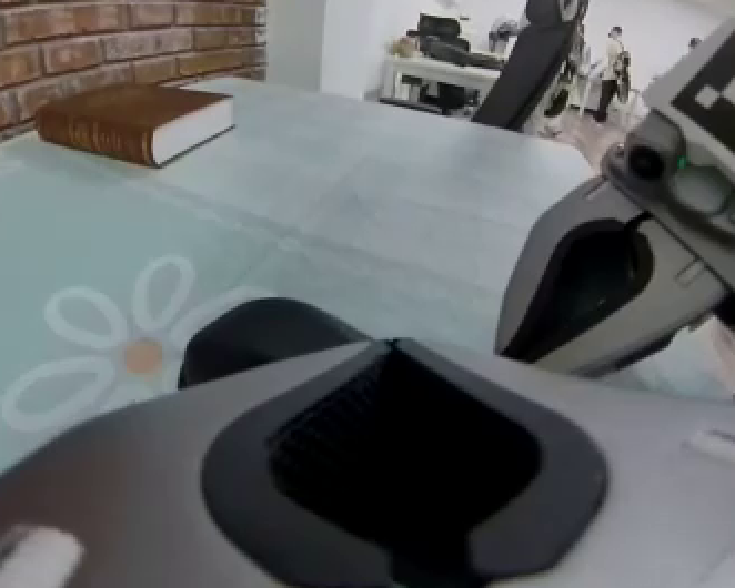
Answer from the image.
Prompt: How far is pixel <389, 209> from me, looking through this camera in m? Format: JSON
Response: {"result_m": 0.303}

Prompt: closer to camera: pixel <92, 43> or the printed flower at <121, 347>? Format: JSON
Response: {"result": "printed flower at <121, 347>"}

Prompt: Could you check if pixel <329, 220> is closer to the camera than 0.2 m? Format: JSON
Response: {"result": false}

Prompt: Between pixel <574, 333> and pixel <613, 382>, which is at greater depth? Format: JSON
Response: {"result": "pixel <613, 382>"}

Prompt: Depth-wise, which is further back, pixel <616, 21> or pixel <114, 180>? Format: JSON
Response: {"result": "pixel <616, 21>"}

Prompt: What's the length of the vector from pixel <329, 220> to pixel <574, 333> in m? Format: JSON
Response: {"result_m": 0.204}

